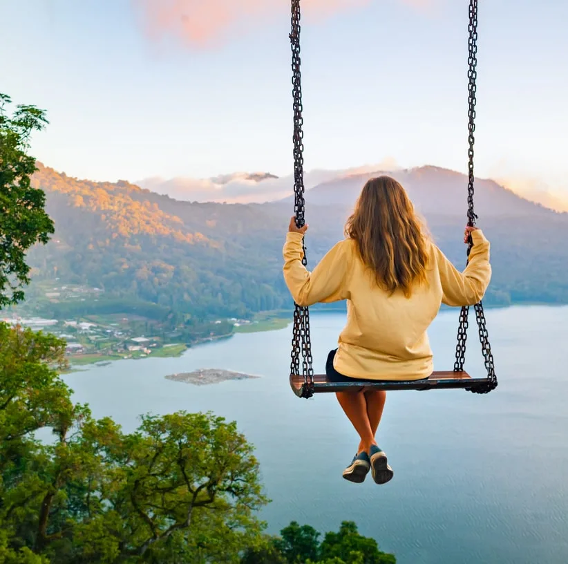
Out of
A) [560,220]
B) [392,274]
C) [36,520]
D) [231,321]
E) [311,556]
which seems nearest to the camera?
[392,274]

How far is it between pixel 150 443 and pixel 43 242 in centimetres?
332

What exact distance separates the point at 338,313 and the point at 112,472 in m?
47.8

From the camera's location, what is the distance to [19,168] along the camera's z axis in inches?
290

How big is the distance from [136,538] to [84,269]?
57719mm

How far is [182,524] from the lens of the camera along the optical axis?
9.61m

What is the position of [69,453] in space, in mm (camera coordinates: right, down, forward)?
(-2420, 1929, 8594)

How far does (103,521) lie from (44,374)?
2.60 metres

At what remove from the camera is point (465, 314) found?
10.1 ft

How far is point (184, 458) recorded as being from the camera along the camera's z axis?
949 cm

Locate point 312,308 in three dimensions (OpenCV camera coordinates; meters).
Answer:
(2.26, 2.10, 60.06)

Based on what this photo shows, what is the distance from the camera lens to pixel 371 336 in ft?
7.27

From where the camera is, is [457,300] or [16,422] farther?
[16,422]

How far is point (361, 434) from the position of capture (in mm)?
2441

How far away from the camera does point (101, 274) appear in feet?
212

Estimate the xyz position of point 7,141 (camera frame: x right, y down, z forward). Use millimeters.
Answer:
(-2624, -1337, 7242)

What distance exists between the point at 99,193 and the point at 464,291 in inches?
2925

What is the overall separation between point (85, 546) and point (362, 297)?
809 cm

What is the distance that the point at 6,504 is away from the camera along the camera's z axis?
855 centimetres

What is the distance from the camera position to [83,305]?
2299 inches

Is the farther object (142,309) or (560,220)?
(560,220)

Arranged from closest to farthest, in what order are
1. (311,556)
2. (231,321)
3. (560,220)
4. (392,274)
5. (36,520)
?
(392,274) → (36,520) → (311,556) → (231,321) → (560,220)

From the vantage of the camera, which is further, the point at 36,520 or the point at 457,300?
the point at 36,520
